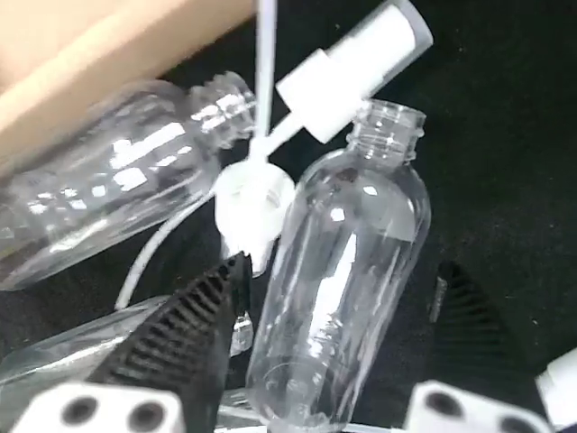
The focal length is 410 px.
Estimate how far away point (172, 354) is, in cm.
9.4
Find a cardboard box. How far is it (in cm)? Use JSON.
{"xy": [67, 80], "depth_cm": 10.2}
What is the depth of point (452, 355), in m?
0.085
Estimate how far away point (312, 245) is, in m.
0.129
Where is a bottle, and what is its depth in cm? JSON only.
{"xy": [139, 162], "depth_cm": 12.7}
